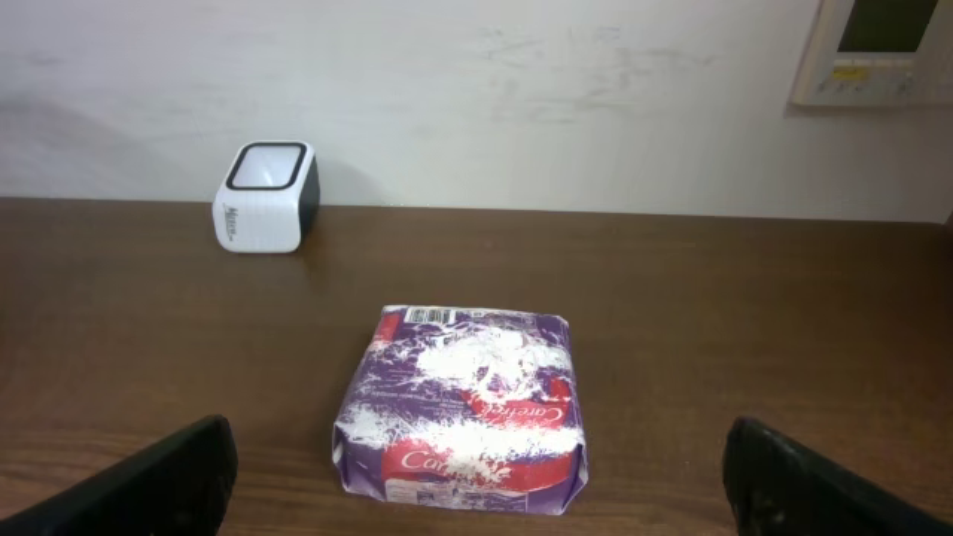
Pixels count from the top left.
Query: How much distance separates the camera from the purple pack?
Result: I'd say 9.5 inches.
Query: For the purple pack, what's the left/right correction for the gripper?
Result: Estimate: 0.3 inches to the left.
